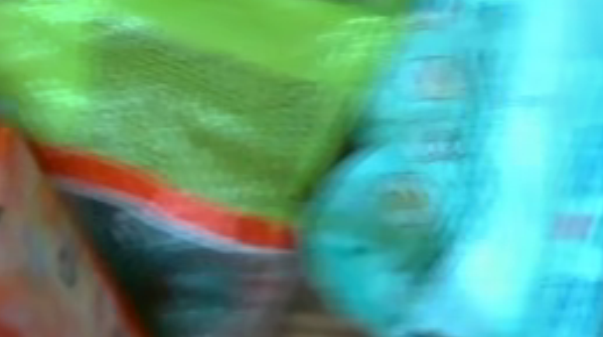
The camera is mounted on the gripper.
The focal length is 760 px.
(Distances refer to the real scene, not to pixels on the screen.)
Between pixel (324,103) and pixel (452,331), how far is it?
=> That's roughly 5.6 cm.
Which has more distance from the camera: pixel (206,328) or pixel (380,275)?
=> Pixel (206,328) is further away.
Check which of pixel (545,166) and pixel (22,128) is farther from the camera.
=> It's pixel (22,128).
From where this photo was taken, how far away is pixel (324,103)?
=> Depth: 17.3 cm.
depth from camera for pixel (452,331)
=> Maybe 15.9 cm.
